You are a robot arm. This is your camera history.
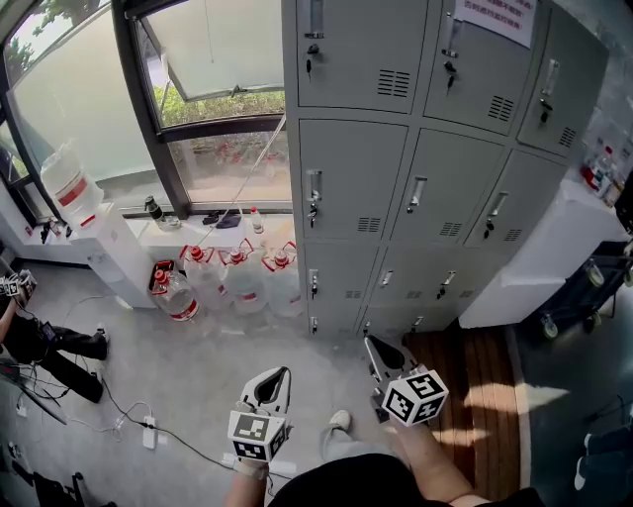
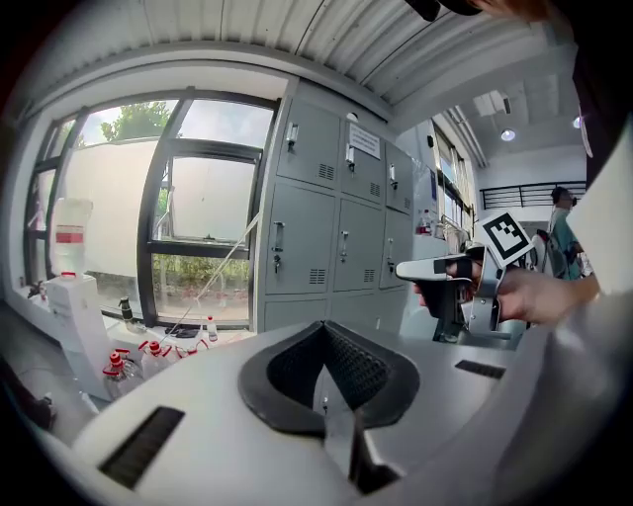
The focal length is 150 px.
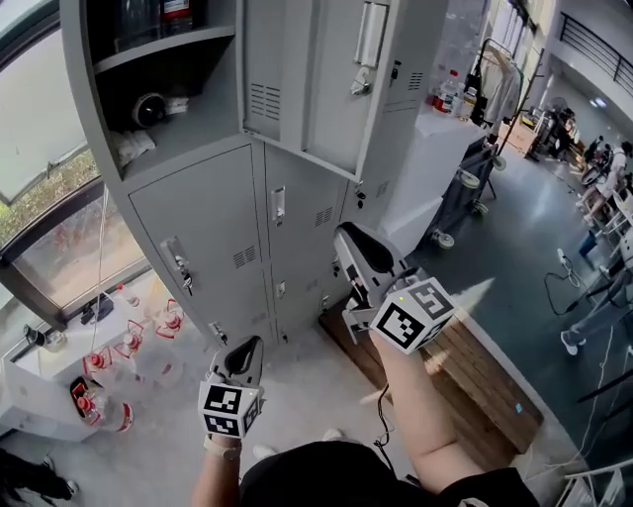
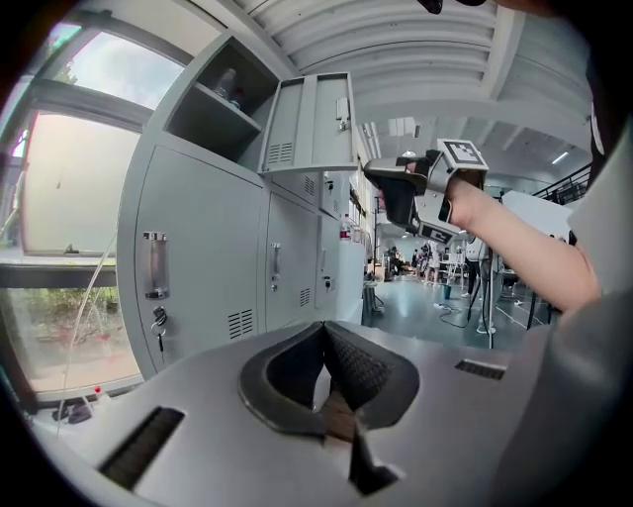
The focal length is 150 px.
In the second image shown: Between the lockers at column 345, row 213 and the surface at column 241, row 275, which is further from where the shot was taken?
surface at column 241, row 275
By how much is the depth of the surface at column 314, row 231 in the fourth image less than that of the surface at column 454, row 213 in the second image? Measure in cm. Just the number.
236
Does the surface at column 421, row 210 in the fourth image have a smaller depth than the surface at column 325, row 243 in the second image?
Yep.
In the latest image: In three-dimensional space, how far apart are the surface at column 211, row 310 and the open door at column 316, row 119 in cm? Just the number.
55
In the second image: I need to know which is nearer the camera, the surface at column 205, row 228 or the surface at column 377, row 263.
surface at column 377, row 263
